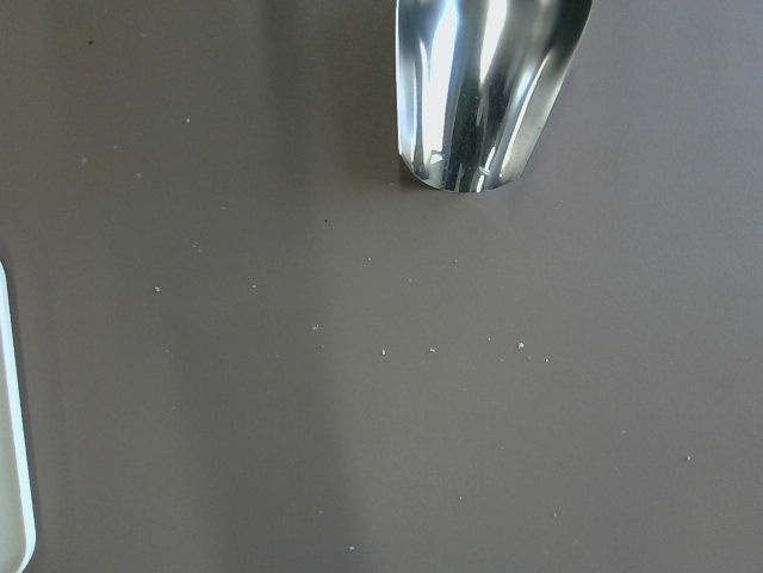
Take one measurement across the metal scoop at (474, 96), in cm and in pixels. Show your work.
Actual size: about 8.6 cm
Opposite edges: (397, 96), (556, 96)
Size in the image = 556 - 397 = 159 px
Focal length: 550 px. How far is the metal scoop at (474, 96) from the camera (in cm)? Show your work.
Depth = focal length * actual size / size in the image = 550 * 8.6 / 159 = 29.7 cm
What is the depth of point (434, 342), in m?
0.328
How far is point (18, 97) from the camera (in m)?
0.318
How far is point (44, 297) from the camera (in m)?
0.328
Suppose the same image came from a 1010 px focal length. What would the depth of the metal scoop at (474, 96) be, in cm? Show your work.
Depth = focal length * actual size / size in the image = 1010 * 8.6 / 159 = 54.6 cm
